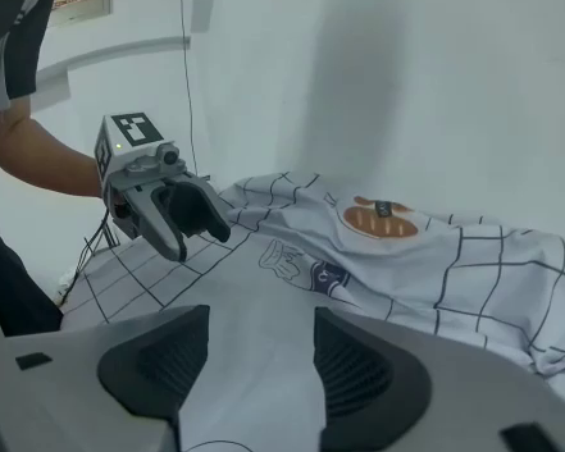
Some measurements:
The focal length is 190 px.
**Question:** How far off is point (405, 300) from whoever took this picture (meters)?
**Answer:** 0.18

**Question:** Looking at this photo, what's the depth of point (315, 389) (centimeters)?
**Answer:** 13

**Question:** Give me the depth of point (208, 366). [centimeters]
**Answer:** 15

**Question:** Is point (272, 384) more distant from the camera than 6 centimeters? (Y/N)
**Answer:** Y.

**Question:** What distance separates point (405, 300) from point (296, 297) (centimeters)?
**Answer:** 12

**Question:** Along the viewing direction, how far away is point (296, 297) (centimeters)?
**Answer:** 22

